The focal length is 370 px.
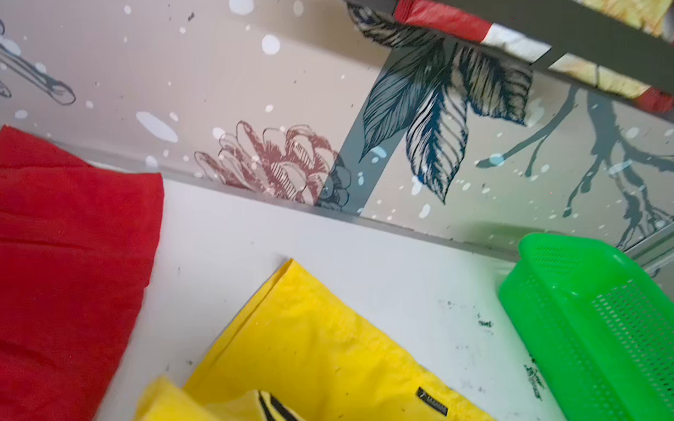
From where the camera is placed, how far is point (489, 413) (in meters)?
0.515

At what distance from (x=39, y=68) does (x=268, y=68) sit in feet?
0.986

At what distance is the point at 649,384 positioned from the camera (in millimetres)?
678

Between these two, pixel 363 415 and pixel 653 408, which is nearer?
pixel 363 415

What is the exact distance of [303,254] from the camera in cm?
54.8

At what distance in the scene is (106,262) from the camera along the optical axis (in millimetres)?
362

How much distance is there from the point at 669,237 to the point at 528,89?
46.3cm

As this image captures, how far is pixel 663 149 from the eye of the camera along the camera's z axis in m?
0.704

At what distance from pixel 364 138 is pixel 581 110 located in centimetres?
31.1

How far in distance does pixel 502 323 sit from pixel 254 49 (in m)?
0.541

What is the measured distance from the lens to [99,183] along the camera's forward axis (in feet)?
1.335

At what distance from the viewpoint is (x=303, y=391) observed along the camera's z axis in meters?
0.402

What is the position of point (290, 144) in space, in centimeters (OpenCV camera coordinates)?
(-7.7, -9.4, 57.8)

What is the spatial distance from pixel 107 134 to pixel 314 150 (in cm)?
31.6

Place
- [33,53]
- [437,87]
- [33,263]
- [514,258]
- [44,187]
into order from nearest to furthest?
1. [33,263]
2. [44,187]
3. [33,53]
4. [437,87]
5. [514,258]

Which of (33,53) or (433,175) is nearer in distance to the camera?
(33,53)

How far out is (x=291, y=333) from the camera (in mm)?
446

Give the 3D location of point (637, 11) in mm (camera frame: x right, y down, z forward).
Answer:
(242, -153, 379)

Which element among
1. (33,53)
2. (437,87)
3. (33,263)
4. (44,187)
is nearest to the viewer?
(33,263)

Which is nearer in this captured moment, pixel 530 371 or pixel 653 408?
pixel 530 371

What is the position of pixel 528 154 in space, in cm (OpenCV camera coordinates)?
(29.5, -8.0, 67.6)

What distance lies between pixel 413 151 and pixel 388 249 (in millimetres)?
151

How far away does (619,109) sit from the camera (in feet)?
2.102
